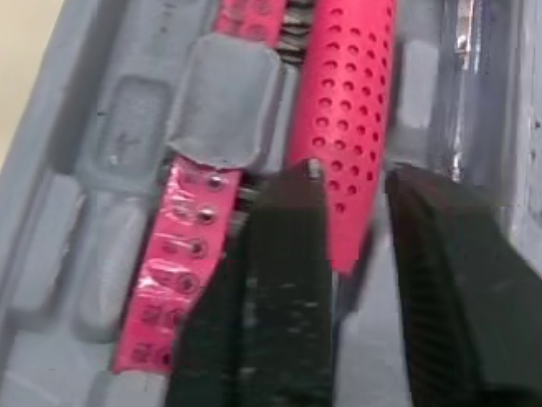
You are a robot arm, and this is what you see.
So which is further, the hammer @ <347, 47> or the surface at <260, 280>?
hammer @ <347, 47>
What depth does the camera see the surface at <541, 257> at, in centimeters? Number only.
14.6
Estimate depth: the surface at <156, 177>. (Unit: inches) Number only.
6.0
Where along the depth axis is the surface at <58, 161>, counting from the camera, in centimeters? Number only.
14.9
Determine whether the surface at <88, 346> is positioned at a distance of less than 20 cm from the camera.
yep
